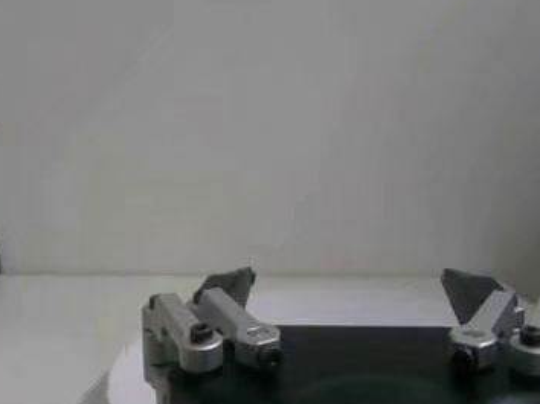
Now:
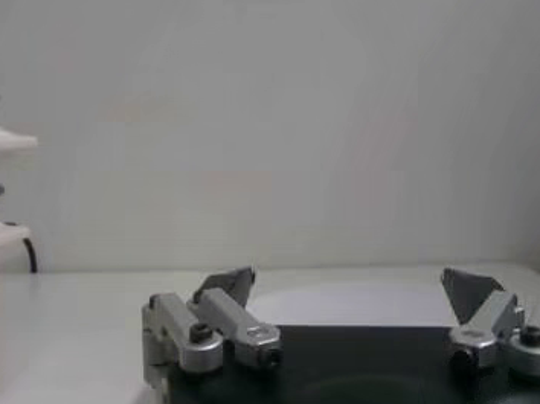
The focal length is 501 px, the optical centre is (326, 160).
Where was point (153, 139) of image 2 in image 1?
[124, 139]
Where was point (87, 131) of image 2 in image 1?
[57, 129]
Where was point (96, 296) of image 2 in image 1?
[57, 295]
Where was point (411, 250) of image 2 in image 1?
[380, 259]
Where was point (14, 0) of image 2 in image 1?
out of view
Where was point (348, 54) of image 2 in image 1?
[323, 62]
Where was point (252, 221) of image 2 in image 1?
[221, 225]
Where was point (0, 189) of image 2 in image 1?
out of view
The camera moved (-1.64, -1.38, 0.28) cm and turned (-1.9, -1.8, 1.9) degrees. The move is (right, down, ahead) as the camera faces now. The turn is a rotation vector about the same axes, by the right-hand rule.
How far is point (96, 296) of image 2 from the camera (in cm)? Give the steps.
Same point in image 1: (57, 295)
Lens distortion: small
With the camera's turn undone = (57, 295) rotated by (1.9, 1.8, -1.9) degrees = (83, 284)
Disparity in x = 83 - 96 = -13 px
Pixels from centre = 83 - 326 = -243 px
Depth = (focal length * move right - pixels from centre * move ahead) / disparity = (501 * (-1.64) - (-243) * 0.28) / (-13) = (-821.64 - (-68.04)) / (-13) = -753.6 / (-13) = 58.0 cm
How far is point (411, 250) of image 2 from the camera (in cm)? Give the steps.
Same point in image 1: (380, 259)
Lens distortion: small
With the camera's turn undone = (380, 259) rotated by (1.9, 1.8, -1.9) degrees = (399, 240)
Disparity in x = 399 - 411 = -12 px
Pixels from centre = 399 - 326 = 73 px
Depth = (focal length * move right - pixels from centre * move ahead) / disparity = (501 * (-1.64) - 73 * 0.28) / (-12) = (-821.64 - 20.44) / (-12) = -842.08 / (-12) = 70.2 cm
